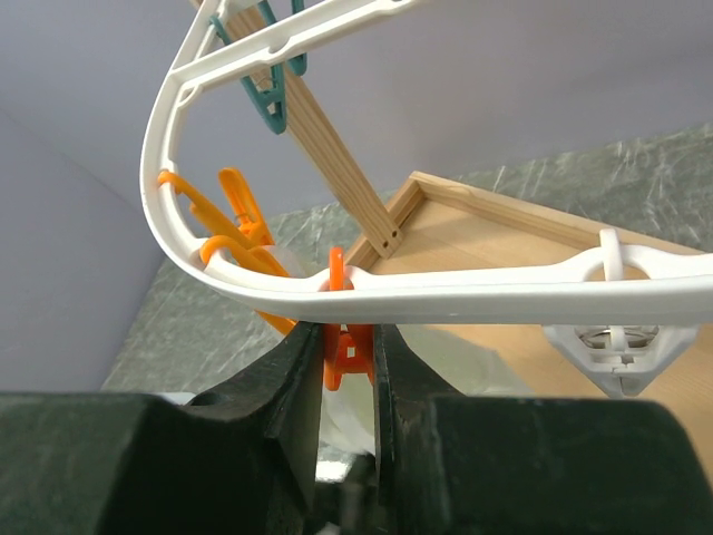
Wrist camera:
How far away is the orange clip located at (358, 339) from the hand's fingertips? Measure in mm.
37
